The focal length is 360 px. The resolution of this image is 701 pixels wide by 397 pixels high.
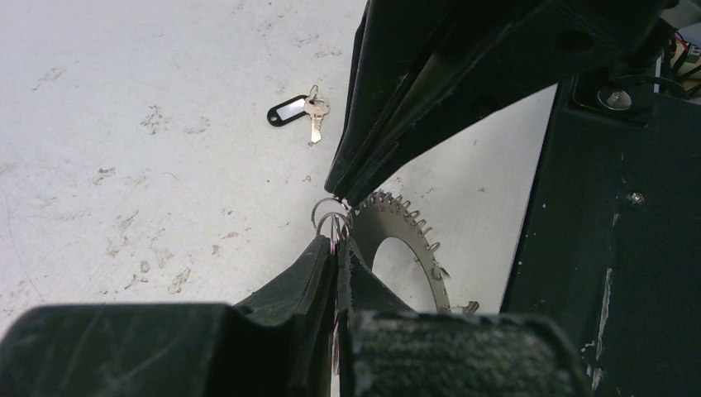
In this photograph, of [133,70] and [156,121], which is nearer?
[156,121]

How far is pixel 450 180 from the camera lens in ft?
1.010

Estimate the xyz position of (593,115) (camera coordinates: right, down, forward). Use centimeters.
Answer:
(23.3, -8.3, 33.7)

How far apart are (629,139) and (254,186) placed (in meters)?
0.341

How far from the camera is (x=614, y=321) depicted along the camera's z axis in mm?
250

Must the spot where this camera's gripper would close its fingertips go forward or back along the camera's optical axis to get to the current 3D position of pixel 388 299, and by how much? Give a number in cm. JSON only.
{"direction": "back", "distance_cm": 6.7}

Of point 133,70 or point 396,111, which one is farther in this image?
point 133,70

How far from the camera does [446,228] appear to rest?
0.941 feet

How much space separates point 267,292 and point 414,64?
0.077 m

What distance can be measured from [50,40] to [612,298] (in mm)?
612

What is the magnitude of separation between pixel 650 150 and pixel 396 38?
1.101ft

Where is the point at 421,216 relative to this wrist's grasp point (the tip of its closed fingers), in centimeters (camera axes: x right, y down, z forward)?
(6.5, -0.6, 14.3)

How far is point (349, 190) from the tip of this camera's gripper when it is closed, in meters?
0.023

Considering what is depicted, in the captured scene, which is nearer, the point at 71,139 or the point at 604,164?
the point at 604,164

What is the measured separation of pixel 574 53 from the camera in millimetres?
81

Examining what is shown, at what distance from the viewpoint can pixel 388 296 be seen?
0.273 ft

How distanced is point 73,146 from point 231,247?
19.5 centimetres

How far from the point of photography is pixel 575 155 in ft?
1.039

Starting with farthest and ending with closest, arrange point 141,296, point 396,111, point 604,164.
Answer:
point 604,164 > point 141,296 > point 396,111

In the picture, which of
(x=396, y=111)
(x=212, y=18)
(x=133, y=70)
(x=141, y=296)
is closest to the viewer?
(x=396, y=111)

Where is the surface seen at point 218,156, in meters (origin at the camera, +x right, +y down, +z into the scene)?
(-0.118, -0.042, 0.325)

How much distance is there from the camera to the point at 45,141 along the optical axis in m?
0.337

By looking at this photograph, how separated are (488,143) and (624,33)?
0.863ft

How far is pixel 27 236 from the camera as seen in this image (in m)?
0.291

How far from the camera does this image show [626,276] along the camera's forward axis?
0.264 m

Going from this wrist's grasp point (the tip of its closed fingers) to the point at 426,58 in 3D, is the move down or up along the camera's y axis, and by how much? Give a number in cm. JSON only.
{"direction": "up", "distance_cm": 6.0}

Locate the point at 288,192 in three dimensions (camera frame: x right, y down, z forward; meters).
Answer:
(-0.052, -0.009, 0.306)
